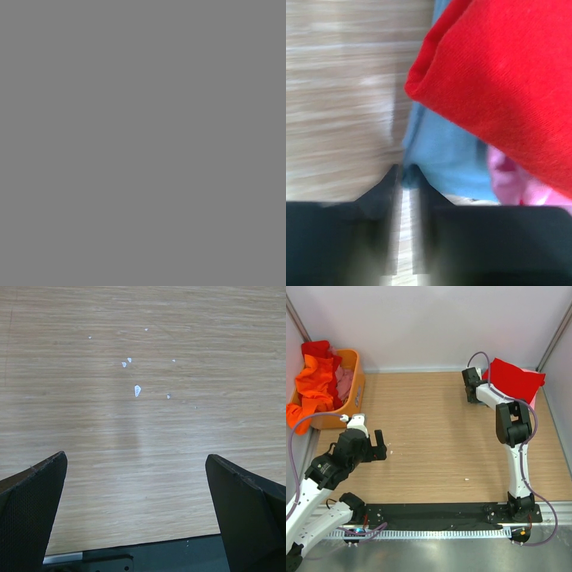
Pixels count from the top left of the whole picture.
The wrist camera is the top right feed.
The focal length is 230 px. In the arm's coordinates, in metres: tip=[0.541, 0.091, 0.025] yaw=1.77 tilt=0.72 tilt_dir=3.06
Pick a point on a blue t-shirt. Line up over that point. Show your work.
Blue t-shirt: at (443, 149)
Where the gripper would land: (402, 168)
Gap right in the image ≈ 0.024 m
Gap up in the image ≈ 0.014 m
Image right, in the arm's axes = (cos(yaw), sin(yaw)) = (cos(1.77), sin(1.77)) = (-0.198, 0.980)
Image up, in the arm's axes = (-sin(yaw), cos(yaw)) = (-0.980, -0.198)
Move = gap right × image right + gap up × image up = 0.024 × (-0.198, 0.980) + 0.014 × (-0.980, -0.198) = (-0.018, 0.021) m
Target = tip + move = (0.541, 0.091) + (-0.018, 0.021) = (0.523, 0.112) m
Length of the move = √((-0.018)² + 0.021²) = 0.028 m
Lined up to begin with (within 0.02 m)? 0.028 ≥ 0.02, so no
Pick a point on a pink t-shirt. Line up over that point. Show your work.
Pink t-shirt: at (515, 182)
Where the gripper would land: (402, 168)
Gap right in the image ≈ 0.051 m
Gap up in the image ≈ 0.003 m
Image right, in the arm's axes = (cos(yaw), sin(yaw)) = (cos(1.77), sin(1.77)) = (-0.198, 0.980)
Image up, in the arm's axes = (-sin(yaw), cos(yaw)) = (-0.980, -0.198)
Move = gap right × image right + gap up × image up = 0.051 × (-0.198, 0.980) + 0.003 × (-0.980, -0.198) = (-0.013, 0.049) m
Target = tip + move = (0.541, 0.091) + (-0.013, 0.049) = (0.528, 0.140) m
Length of the move = √((-0.013)² + 0.049²) = 0.051 m
Lined up to begin with (within 0.02 m)? 0.051 ≥ 0.02, so no
